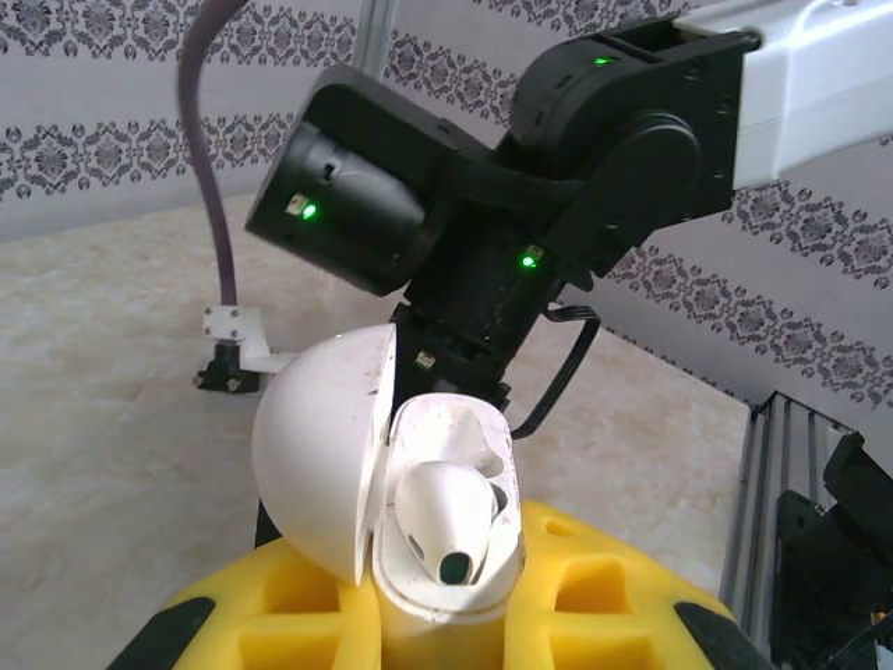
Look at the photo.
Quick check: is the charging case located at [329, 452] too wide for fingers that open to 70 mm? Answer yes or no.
no

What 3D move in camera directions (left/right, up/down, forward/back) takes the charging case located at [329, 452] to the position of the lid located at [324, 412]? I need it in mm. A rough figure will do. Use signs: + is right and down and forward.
(-1, -4, 3)

